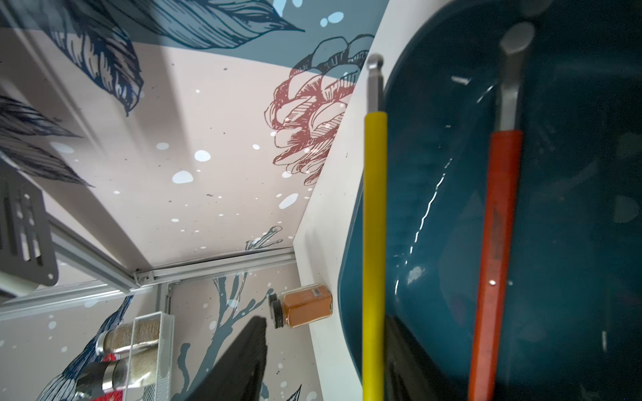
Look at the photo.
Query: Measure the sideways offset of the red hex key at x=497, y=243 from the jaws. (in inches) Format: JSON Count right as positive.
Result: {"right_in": 4.0}
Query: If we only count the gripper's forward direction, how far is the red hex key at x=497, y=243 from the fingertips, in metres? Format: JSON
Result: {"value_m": 0.045}
